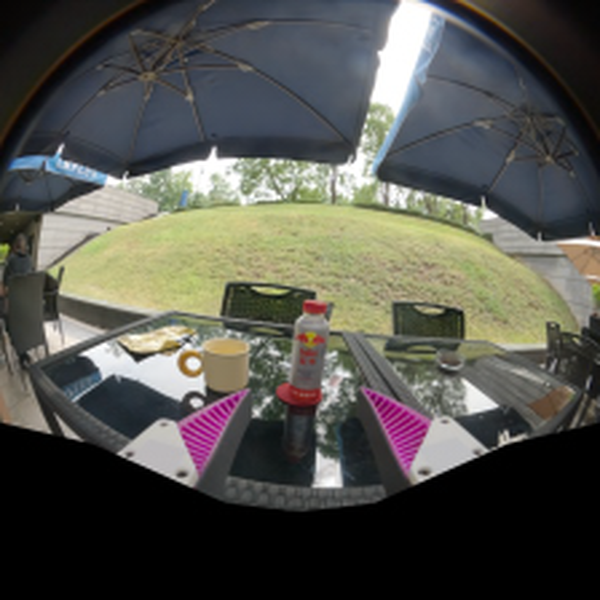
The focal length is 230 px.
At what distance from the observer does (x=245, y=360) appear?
0.415 meters

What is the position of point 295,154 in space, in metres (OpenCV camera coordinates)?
(-0.039, -1.233, 1.714)

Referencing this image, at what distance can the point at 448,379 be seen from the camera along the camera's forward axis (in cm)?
52.0

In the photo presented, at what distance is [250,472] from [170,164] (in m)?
2.547

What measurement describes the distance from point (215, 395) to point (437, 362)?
63.7 centimetres

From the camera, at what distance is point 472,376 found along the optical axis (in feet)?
1.719

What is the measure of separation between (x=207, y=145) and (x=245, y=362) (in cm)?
219.2

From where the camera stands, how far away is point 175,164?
179.4 centimetres

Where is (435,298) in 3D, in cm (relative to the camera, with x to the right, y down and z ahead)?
(221.8, -1.4, 341.1)

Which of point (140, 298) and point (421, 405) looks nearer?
point (421, 405)

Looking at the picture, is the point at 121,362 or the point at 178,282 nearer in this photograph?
the point at 121,362

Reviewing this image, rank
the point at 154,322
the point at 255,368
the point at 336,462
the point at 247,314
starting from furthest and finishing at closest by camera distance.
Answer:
1. the point at 247,314
2. the point at 154,322
3. the point at 255,368
4. the point at 336,462

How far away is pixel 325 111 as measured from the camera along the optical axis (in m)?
1.316

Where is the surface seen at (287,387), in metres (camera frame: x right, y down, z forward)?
(-0.025, 0.176, 0.450)

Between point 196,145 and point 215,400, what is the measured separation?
7.617 ft

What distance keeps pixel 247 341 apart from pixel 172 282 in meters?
3.485

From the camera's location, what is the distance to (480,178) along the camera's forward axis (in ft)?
4.843

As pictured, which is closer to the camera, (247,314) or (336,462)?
(336,462)

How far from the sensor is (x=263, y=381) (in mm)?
471

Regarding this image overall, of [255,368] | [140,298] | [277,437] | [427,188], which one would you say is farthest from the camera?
[140,298]

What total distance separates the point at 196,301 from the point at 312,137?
277.2 cm

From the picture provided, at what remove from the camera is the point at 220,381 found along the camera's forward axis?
0.389 metres

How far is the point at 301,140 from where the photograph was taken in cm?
168.7
